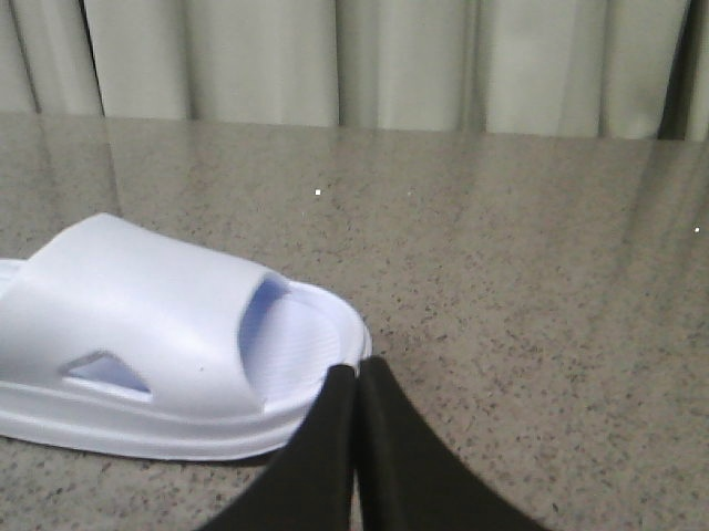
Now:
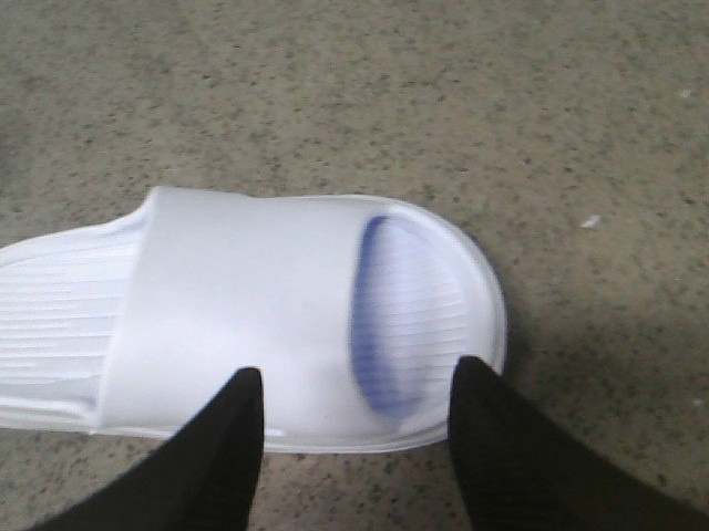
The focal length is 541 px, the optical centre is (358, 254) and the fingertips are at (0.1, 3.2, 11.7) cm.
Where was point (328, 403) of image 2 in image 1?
[207, 358]
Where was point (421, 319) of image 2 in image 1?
[300, 357]
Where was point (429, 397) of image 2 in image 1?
[295, 392]
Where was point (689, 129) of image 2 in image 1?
[512, 301]
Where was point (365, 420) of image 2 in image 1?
[237, 379]
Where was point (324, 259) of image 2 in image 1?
[225, 286]
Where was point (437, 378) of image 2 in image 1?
[304, 387]
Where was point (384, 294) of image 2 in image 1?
[273, 338]
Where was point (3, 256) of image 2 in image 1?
out of view
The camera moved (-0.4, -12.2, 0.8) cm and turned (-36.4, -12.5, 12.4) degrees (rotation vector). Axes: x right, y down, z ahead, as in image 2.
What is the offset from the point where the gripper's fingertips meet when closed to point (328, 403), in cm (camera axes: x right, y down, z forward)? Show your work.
Same point in image 1: (207, 358)
Lens distortion: small
Without the rotation = (207, 358) rotated by (36.4, 12.5, -12.4) degrees = (313, 19)
Shift in y = 19 - 403 = -384 px
Pixels from centre = 19 - 254 = -235 px
Depth = (focal length * move down - pixels from centre * move ahead) / shift = (541 * (-12.2) - (-235) * 0.8) / (-384) = (-6600.2 - (-188)) / (-384) = -6412.2 / (-384) = 16.7 cm
Right of the camera = (x - centre x) * depth / focal length = (328 - 358) * 16.7 / 541 = -0.9 cm
Down from the camera = (y - centre y) * depth / focal length = (403 - 254) * 16.7 / 541 = 4.6 cm
Offset = (right, down, depth) - fingertips = (-0.9, 4.6, 16.7) - (0.1, 3.2, 11.7) = (-1.0, 1.4, 5.0) cm
If I closed now, would that point be between the fingertips? no
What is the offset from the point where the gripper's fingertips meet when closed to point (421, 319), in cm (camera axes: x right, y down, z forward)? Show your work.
Same point in image 1: (300, 357)
Lens distortion: small
Without the rotation = (300, 357) rotated by (36.4, 12.5, -12.4) degrees = (407, -7)
Shift in y = -7 - 319 = -326 px
Pixels from centre = -7 - 254 = -261 px
Depth = (focal length * move down - pixels from centre * move ahead) / shift = (541 * (-12.2) - (-261) * 0.8) / (-326) = (-6600.2 - (-208.8)) / (-326) = -6391.4 / (-326) = 19.6 cm
Right of the camera = (x - centre x) * depth / focal length = (421 - 358) * 19.6 / 541 = 2.3 cm
Down from the camera = (y - centre y) * depth / focal length = (319 - 254) * 19.6 / 541 = 2.4 cm
Offset = (right, down, depth) - fingertips = (2.3, 2.4, 19.6) - (0.1, 3.2, 11.7) = (2.2, -0.8, 7.9) cm
If I closed now, would that point be between the fingertips? no
